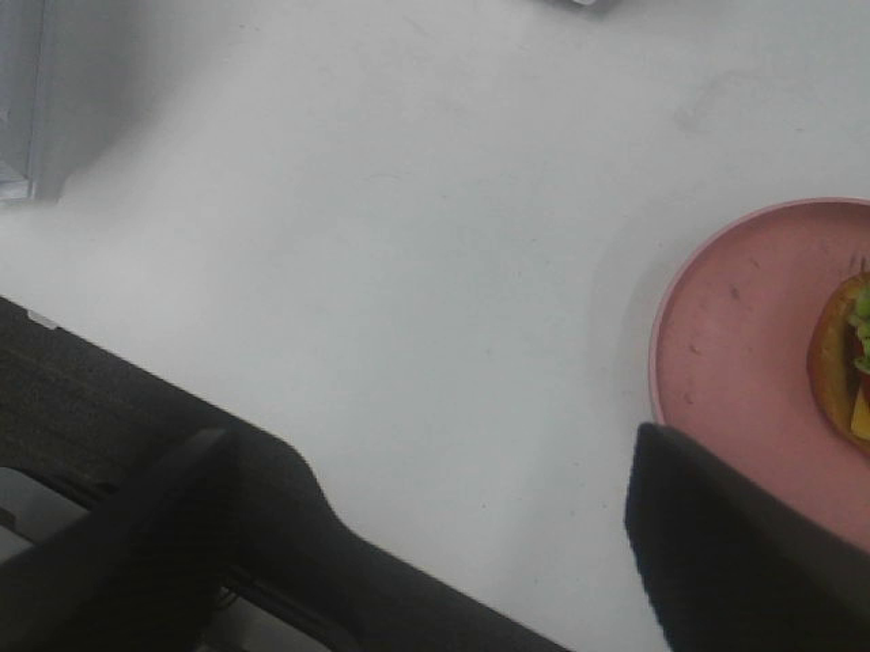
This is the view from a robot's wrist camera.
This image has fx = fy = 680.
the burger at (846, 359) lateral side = right
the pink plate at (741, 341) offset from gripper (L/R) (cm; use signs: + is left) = -17.0
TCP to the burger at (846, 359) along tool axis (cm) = 20.0
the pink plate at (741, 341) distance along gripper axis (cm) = 23.2
